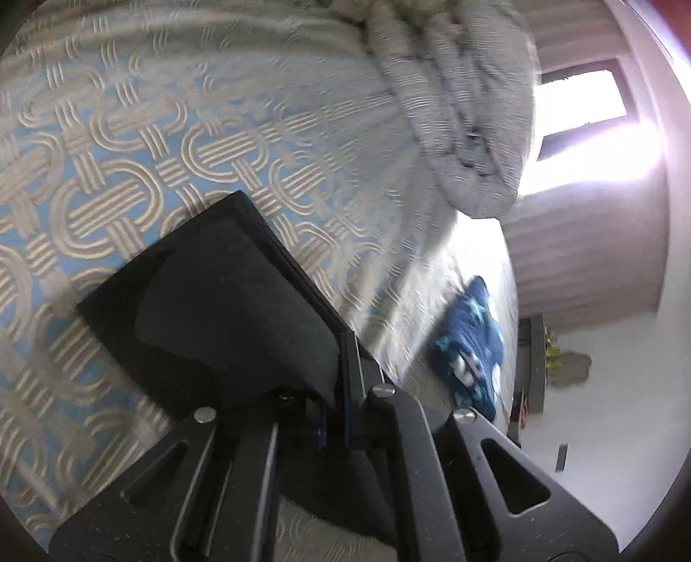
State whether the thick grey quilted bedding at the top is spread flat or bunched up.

Bunched up

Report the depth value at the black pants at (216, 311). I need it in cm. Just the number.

15.4

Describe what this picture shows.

A black gripper is at a piece of black fabric lying on a blue and beige patterned bed cover, with a blue and white cloth item, grey bedding and a bright window beyond.

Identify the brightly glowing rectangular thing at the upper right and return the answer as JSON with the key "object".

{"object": "window"}

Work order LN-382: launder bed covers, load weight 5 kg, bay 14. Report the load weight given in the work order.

The load weight is 5 kg.

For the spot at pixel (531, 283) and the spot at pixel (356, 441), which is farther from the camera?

spot at pixel (531, 283)

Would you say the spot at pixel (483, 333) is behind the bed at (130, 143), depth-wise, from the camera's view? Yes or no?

yes

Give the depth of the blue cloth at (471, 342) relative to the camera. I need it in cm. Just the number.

36.1

